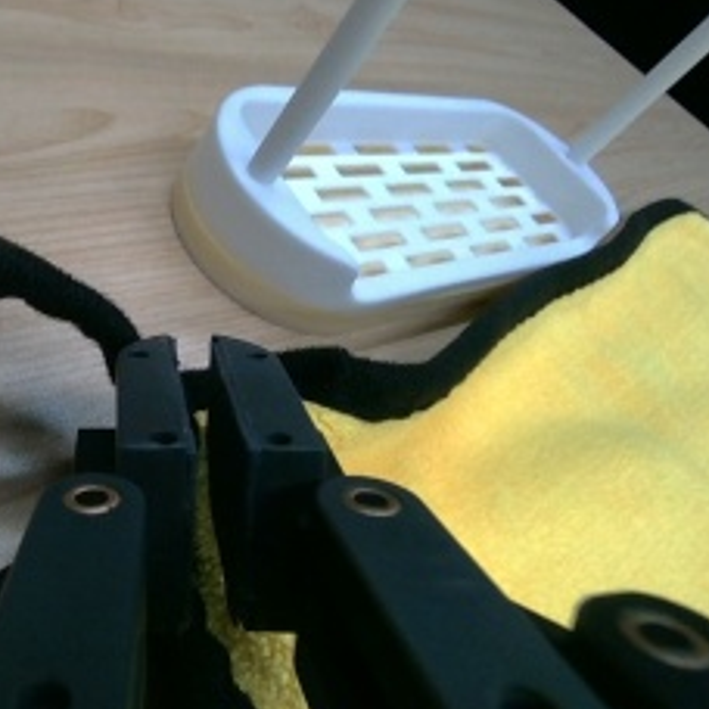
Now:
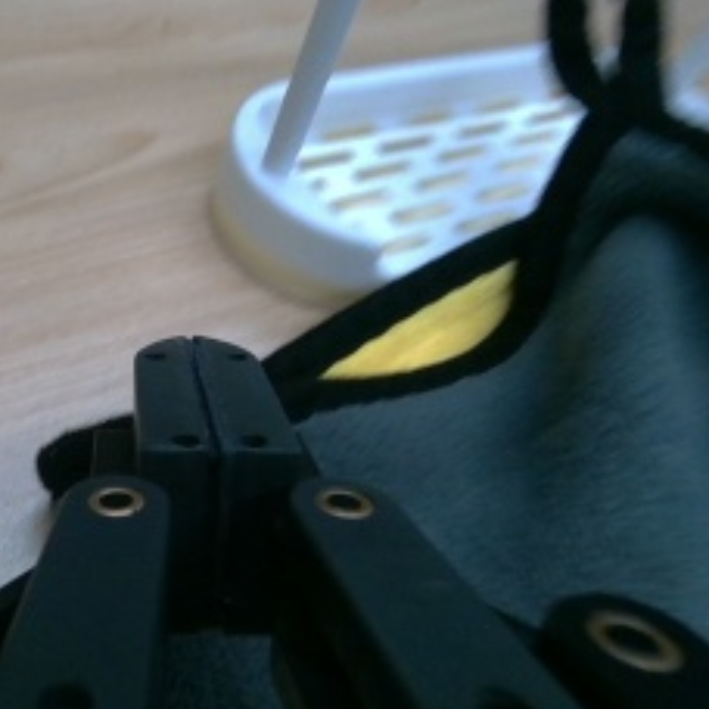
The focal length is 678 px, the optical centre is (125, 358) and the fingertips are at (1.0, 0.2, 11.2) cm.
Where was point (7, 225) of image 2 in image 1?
out of view
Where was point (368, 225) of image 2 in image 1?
[344, 245]
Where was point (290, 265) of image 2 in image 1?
[262, 276]
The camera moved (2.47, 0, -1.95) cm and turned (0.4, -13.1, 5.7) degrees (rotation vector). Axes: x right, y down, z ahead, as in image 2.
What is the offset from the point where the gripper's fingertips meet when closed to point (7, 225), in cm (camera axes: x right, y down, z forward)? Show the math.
In image 1: out of view, so can't triangulate
Depth by eye ≈ 18.1 cm
Right of the camera = (x − centre x) × depth ÷ focal length = (7 − 125) × 18.1 ÷ 678 = -3.2 cm
Down from the camera = (y − centre y) × depth ÷ focal length = (225 − 358) × 18.1 ÷ 678 = -3.6 cm
Offset = (right, down, depth) − fingertips = (-3.2, -3.6, 18.1) − (1.0, 0.2, 11.2) = (-4.2, -3.8, 6.9) cm
Between the fingers? no
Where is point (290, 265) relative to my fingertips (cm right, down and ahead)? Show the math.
In image 1: (262, 276)
Lens distortion: small
Without the rotation = (262, 276) rotated by (-0.4, 13.1, -5.7) degrees = (424, 252)
Disparity in x = 424 − 290 = 134 px
Pixels from centre = 424 − 125 = 299 px
Depth = (focal length × move right − pixels from centre × move ahead) ÷ disparity = (678 × 2.47 − 299 × (-1.95)) ÷ 134 = (1674.66 − (-583.05)) ÷ 134 = 2257.71 ÷ 134 = 16.8 cm
Right of the camera = (x − centre x) × depth ÷ focal length = (290 − 125) × 16.8 ÷ 678 = 4.1 cm
Down from the camera = (y − centre y) × depth ÷ focal length = (265 − 358) × 16.8 ÷ 678 = -2.3 cm
Offset = (right, down, depth) − fingertips = (4.1, -2.3, 16.8) − (1.0, 0.2, 11.2) = (3.1, -2.5, 5.6) cm
Between the fingers? no
